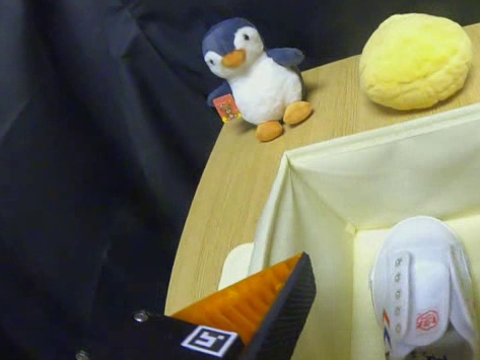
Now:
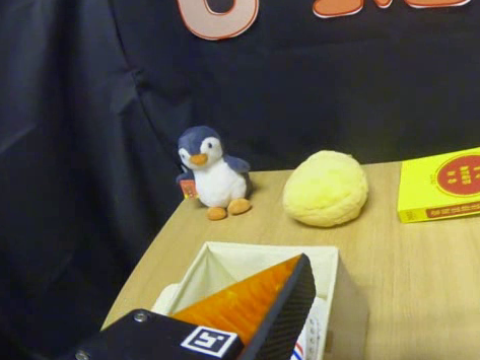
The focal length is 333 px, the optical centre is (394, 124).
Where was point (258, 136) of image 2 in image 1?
[293, 32]
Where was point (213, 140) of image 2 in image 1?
[249, 30]
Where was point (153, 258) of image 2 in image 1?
[202, 214]
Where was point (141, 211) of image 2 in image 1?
[172, 160]
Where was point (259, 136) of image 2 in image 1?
[294, 32]
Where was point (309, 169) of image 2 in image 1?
[392, 30]
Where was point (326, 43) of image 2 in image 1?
out of view
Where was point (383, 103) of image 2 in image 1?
out of view
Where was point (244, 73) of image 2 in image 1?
out of view
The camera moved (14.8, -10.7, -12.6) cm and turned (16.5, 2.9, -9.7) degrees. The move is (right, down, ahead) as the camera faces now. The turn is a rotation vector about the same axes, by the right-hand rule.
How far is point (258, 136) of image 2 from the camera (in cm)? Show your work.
Same point in image 1: (293, 32)
Lens distortion: too large to triangulate
Depth by eye ≈ 91.6 cm
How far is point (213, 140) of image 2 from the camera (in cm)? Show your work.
Same point in image 1: (249, 30)
Lens distortion: too large to triangulate
Depth by eye ≈ 63.3 cm
